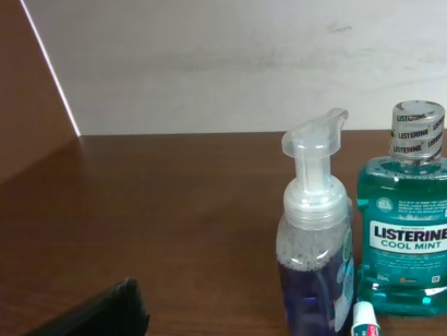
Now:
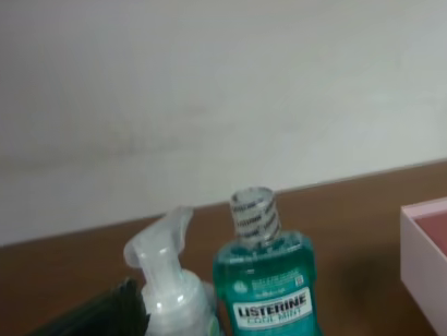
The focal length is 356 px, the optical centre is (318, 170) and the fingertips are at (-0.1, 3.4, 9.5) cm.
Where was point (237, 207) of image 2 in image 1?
[402, 117]
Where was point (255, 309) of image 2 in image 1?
[393, 232]
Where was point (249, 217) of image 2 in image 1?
[413, 130]
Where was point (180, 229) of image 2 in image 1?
[337, 130]
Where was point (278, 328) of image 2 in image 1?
[411, 257]
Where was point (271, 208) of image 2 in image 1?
[440, 125]
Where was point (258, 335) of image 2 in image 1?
[388, 258]
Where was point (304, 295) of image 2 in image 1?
out of view
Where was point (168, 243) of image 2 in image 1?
[324, 141]
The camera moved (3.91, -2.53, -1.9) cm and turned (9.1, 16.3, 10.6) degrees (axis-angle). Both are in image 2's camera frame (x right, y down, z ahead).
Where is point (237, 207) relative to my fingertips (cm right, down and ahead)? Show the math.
In image 1: (402, 117)
Lens distortion: small
With the camera's turn undone = (402, 117) rotated by (-9.1, -16.3, -10.6) degrees = (294, 170)
Disparity in x = 294 - 237 = 57 px
Pixels from centre = 294 - 318 = -24 px
Depth = (focal length * move right - pixels from centre * move ahead) / disparity = (356 * 3.91 - (-24) * (-1.9)) / 57 = (1391.96 - 45.6) / 57 = 1346.36 / 57 = 23.6 cm
Right of the camera = (x - centre x) * depth / focal length = (237 - 318) * 23.6 / 356 = -5.4 cm
Down from the camera = (y - centre y) * depth / focal length = (207 - 170) * 23.6 / 356 = 2.5 cm
From the fingertips = (right, down, depth) - fingertips = (-5.4, 2.5, 23.6) - (-0.1, 3.4, 9.5) = (-5.3, -0.9, 14.1) cm
Between the fingers? no
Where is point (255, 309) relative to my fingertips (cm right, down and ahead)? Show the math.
In image 1: (393, 232)
Lens distortion: small
With the camera's turn undone = (393, 232) rotated by (-9.1, -16.3, -10.6) degrees = (307, 284)
Disparity in x = 307 - 255 = 52 px
Pixels from centre = 307 - 318 = -11 px
Depth = (focal length * move right - pixels from centre * move ahead) / disparity = (356 * 3.91 - (-11) * (-1.9)) / 52 = (1391.96 - 20.9) / 52 = 1371.06 / 52 = 26.4 cm
Right of the camera = (x - centre x) * depth / focal length = (255 - 318) * 26.4 / 356 = -4.7 cm
Down from the camera = (y - centre y) * depth / focal length = (309 - 170) * 26.4 / 356 = 10.3 cm
From the fingertips = (right, down, depth) - fingertips = (-4.7, 10.3, 26.4) - (-0.1, 3.4, 9.5) = (-4.6, 6.9, 16.9) cm
Between the fingers? no
